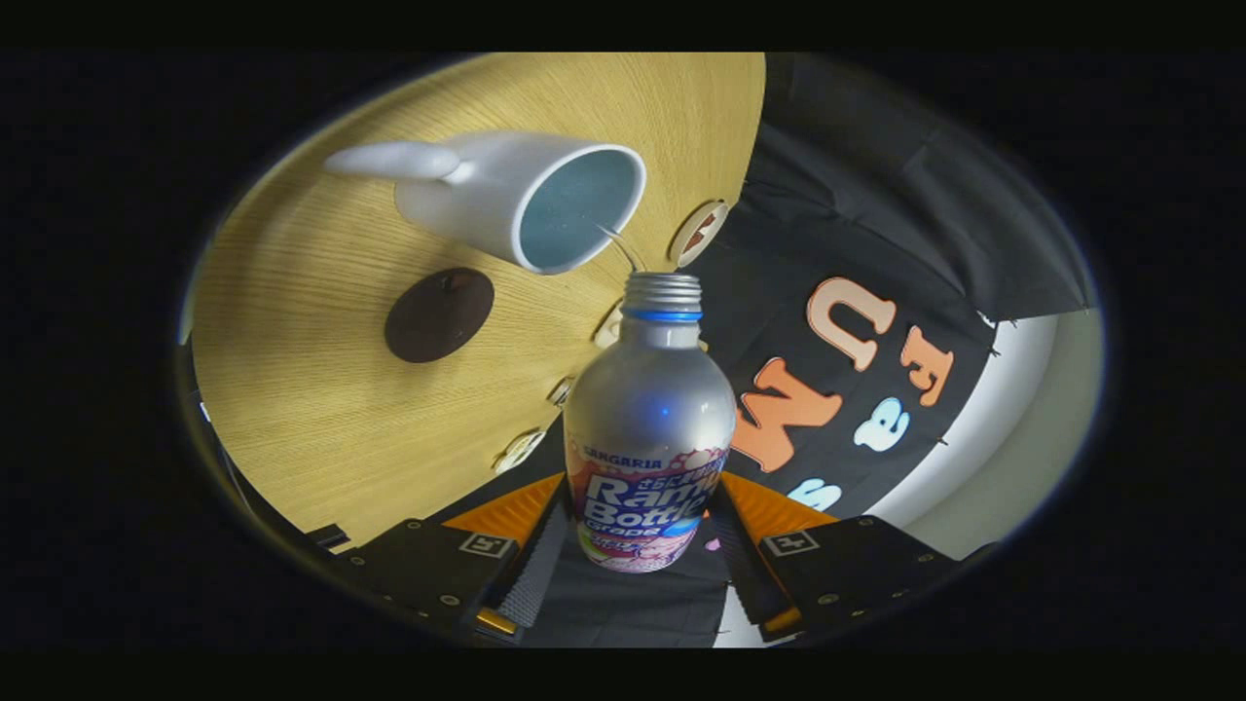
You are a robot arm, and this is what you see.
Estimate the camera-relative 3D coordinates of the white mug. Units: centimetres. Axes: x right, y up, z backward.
(-4.2, 6.5, -8.8)
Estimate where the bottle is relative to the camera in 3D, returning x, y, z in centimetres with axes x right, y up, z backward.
(0.6, -1.7, -9.7)
